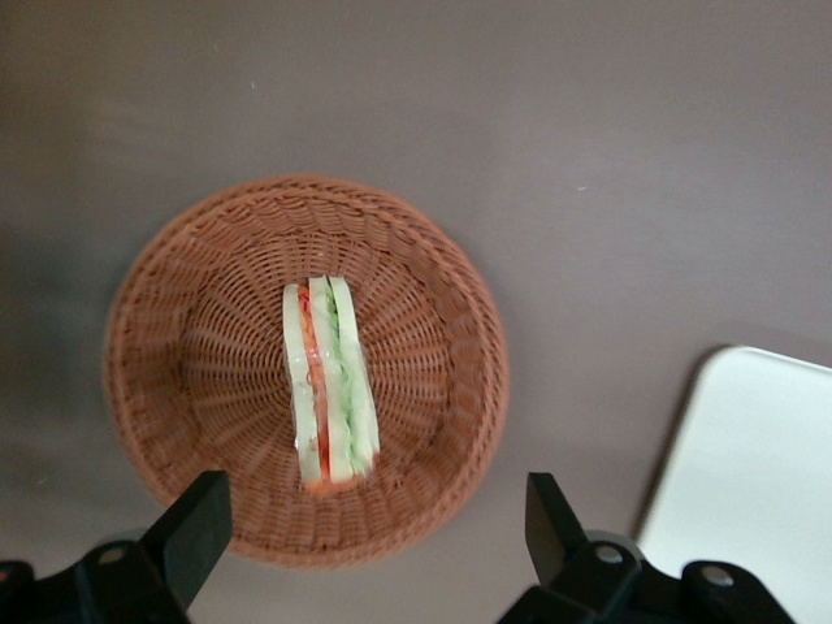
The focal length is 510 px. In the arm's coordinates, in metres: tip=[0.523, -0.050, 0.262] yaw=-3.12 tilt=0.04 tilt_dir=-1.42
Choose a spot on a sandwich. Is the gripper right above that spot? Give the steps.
Sandwich: at (333, 408)
Going straight down, the gripper lands at: (404, 348)
Offset right in the image ≈ -0.041 m
Offset up in the image ≈ -0.022 m
Image right, in the arm's axes = (cos(yaw), sin(yaw)) = (cos(-3.12), sin(-3.12)) = (-1.000, -0.022)
Image up, in the arm's axes = (-sin(yaw), cos(yaw)) = (0.022, -1.000)
Move = offset right * image right + offset up * image up = -0.041 * (-1.000, -0.022) + (-0.022) * (0.022, -1.000) = (0.041, 0.023) m
New position = tip + move = (0.523, -0.050) + (0.041, 0.023) = (0.564, -0.027) m
Distance to move = sqrt(0.041^2 + 0.023^2) = 0.047 m
Lined up (within 0.02 m)? 0.047 >= 0.02, so no
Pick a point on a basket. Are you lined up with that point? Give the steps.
Basket: at (198, 386)
Going straight down, the gripper lands at: (404, 348)
Offset right in the image ≈ -0.168 m
Offset up in the image ≈ -0.031 m
Image right, in the arm's axes = (cos(yaw), sin(yaw)) = (cos(-3.12), sin(-3.12)) = (-1.000, -0.022)
Image up, in the arm's axes = (-sin(yaw), cos(yaw)) = (0.022, -1.000)
Move = offset right * image right + offset up * image up = -0.168 * (-1.000, -0.022) + (-0.031) * (0.022, -1.000) = (0.167, 0.035) m
New position = tip + move = (0.523, -0.050) + (0.167, 0.035) = (0.690, -0.015) m
Distance to move = sqrt(0.167^2 + 0.035^2) = 0.171 m
Lined up (within 0.02 m)? 0.171 >= 0.02, so no
